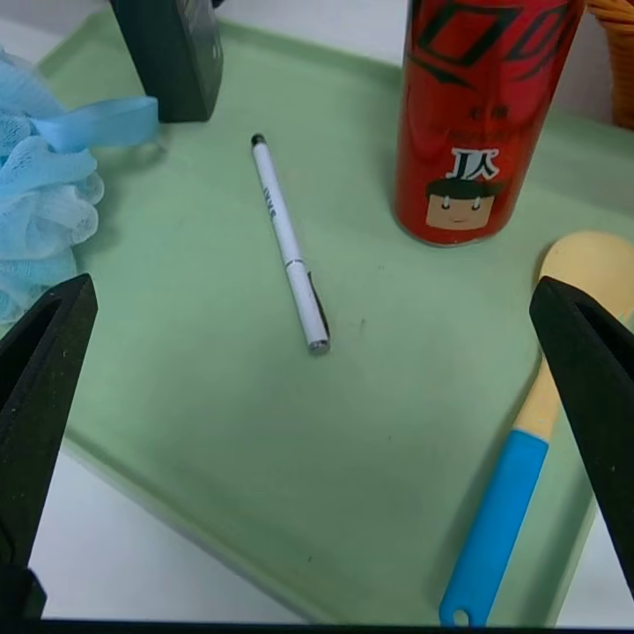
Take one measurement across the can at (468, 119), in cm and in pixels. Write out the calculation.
Real size: about 5.2 cm
Endpoints: (400, 115), (541, 124)
Apparent size = sqrt((541 - 400)^2 + (124 - 115)^2) = 141 px
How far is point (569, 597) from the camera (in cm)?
20.0
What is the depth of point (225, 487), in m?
0.230
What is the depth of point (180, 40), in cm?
28.7
